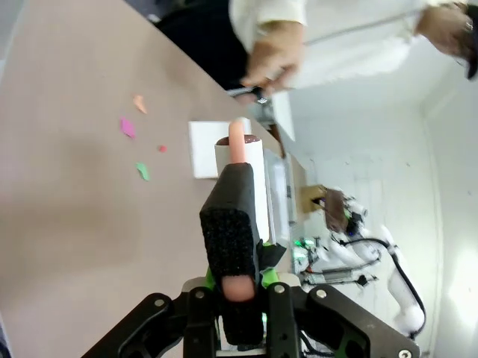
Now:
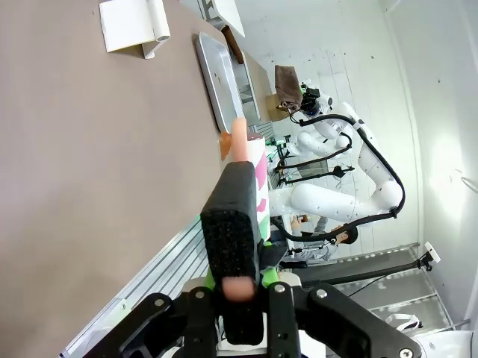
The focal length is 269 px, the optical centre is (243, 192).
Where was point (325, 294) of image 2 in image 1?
on the gripper
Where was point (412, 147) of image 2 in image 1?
[436, 257]
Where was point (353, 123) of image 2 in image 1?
[387, 246]
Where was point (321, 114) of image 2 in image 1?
[360, 236]
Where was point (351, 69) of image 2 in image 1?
[386, 177]
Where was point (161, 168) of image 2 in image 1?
hidden
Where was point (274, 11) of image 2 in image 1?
[321, 111]
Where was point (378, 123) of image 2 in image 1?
[406, 233]
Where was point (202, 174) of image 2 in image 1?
hidden
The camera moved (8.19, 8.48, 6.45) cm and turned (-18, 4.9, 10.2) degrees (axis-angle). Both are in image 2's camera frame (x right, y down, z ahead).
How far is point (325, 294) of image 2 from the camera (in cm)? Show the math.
Match in image 1: it moves with the camera, so can't triangulate
Depth by eye ~ 10.0 cm
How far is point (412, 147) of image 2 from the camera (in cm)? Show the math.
Match in image 1: (436, 257)
Lens distortion: too large to triangulate
Depth by eye ~ 361.2 cm
